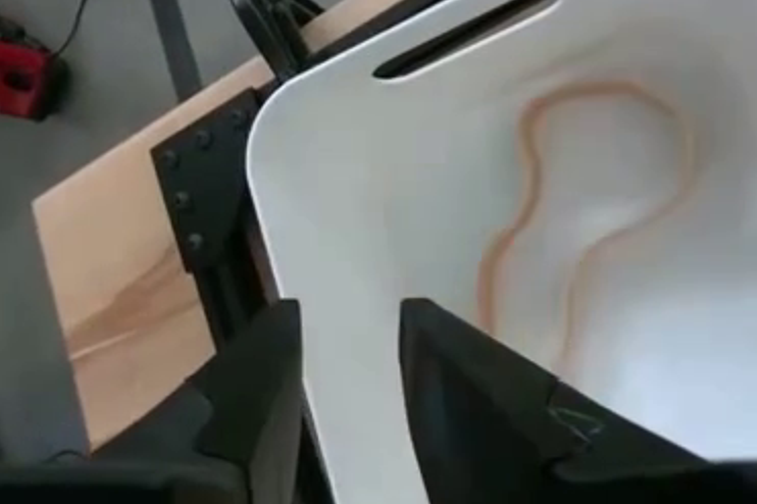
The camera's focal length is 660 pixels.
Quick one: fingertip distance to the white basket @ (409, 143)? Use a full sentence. From the end effector fingertips to the white basket @ (409, 143) it is 11.5 cm.
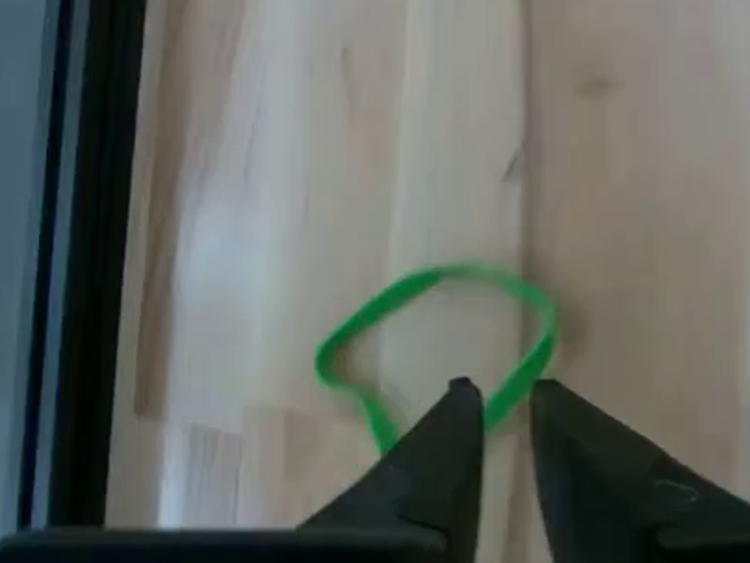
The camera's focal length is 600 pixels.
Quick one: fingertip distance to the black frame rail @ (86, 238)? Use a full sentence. From the end effector fingertips to the black frame rail @ (86, 238) it is 14.8 cm.
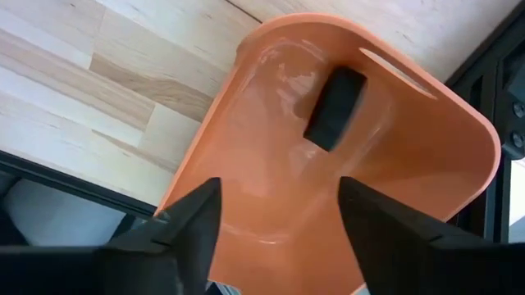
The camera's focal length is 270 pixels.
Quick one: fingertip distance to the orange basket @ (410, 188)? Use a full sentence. From the end effector fingertips to the orange basket @ (410, 188) it is 11.1 cm.
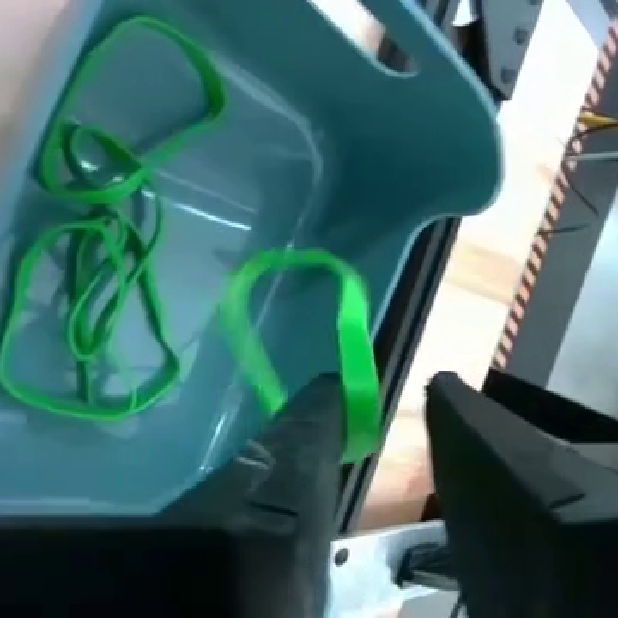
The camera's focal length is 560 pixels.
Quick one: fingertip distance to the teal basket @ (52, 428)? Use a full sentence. From the end effector fingertips to the teal basket @ (52, 428) it is 13.9 cm.
